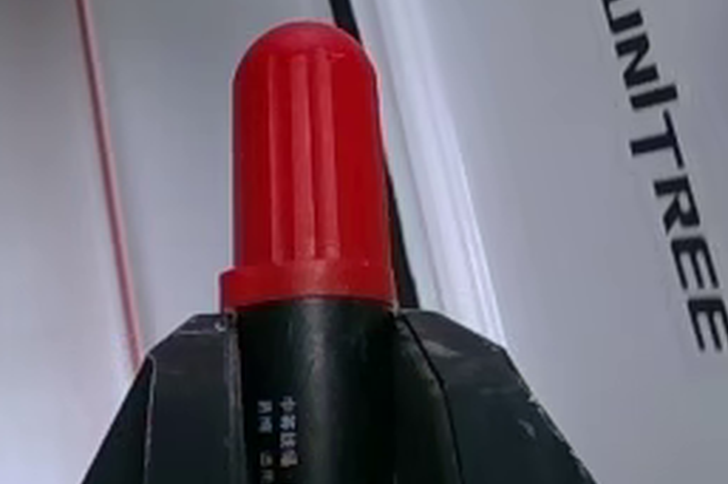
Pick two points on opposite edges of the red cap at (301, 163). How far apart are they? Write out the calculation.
Real size ~ 1.7 cm
Opposite edges: (234, 166), (384, 161)
Size in the image = sqrt((384 - 234)**2 + (166 - 161)**2) = 150 px
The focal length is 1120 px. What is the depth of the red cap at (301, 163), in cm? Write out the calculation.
Depth = focal length * real size / size in the image = 1120 * 1.7 / 150 = 12.7 cm
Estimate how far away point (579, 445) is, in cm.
16.4
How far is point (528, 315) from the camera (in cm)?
17.3
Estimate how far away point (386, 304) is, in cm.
12.0
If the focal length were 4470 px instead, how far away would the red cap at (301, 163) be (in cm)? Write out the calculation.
Depth = focal length * real size / size in the image = 4470 * 1.7 / 150 = 50.7 cm
